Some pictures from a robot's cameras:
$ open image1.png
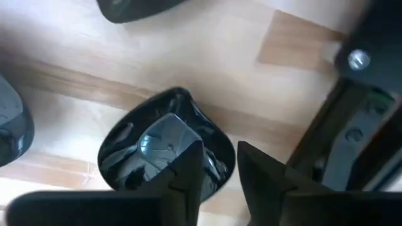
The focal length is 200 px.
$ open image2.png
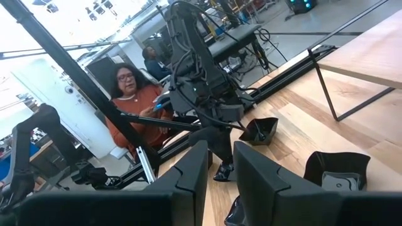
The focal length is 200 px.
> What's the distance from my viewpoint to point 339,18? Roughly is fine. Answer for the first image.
around 117 mm
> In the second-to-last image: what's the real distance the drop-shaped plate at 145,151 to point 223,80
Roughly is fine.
around 66 mm
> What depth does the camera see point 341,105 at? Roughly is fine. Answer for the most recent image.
around 481 mm
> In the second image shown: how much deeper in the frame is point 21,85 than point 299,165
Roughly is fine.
around 2593 mm
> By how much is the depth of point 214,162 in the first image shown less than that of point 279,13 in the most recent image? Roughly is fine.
4658 mm
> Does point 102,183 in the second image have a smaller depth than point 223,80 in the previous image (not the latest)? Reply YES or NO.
NO
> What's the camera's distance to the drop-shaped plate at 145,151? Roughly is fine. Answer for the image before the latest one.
around 125 mm
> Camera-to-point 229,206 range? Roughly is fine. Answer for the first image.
around 198 mm
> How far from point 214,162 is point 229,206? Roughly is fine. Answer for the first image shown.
around 89 mm
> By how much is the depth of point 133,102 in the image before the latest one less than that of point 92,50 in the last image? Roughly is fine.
3696 mm
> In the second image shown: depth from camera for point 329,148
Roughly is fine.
around 409 mm
